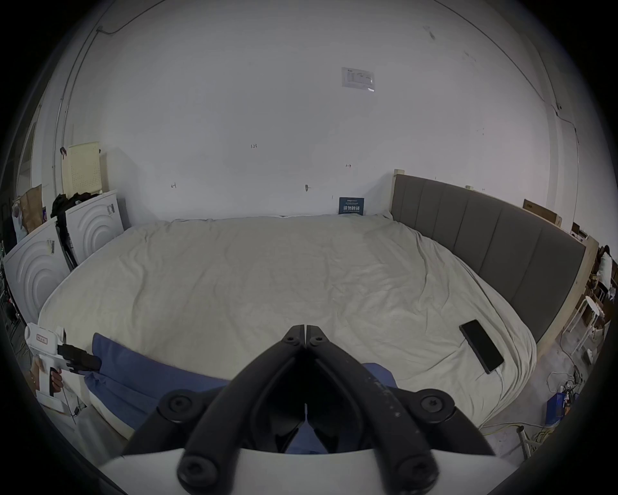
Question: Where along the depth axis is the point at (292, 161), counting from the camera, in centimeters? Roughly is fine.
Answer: 107

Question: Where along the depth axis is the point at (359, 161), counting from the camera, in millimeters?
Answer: 1095

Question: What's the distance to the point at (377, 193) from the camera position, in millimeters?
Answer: 1191

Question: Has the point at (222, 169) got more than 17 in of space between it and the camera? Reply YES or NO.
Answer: YES.

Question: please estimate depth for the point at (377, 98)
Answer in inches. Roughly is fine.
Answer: 35

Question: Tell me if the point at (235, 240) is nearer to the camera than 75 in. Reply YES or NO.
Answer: YES.

